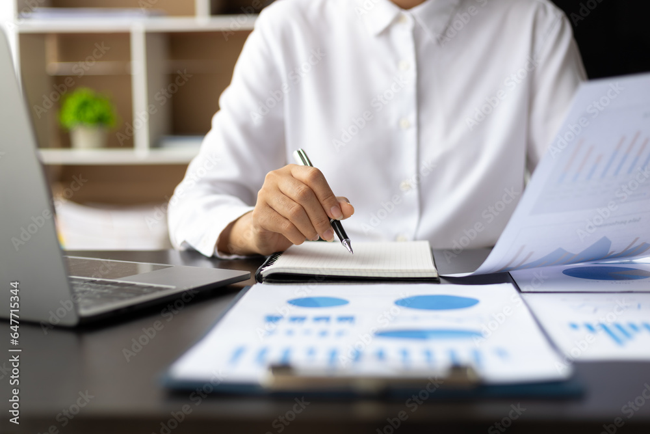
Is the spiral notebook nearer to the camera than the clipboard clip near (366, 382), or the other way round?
the clipboard clip
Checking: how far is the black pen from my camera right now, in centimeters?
roughly 83.5 cm
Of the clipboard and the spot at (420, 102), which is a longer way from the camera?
the spot at (420, 102)
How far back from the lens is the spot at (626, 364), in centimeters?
roughly 53.0 cm
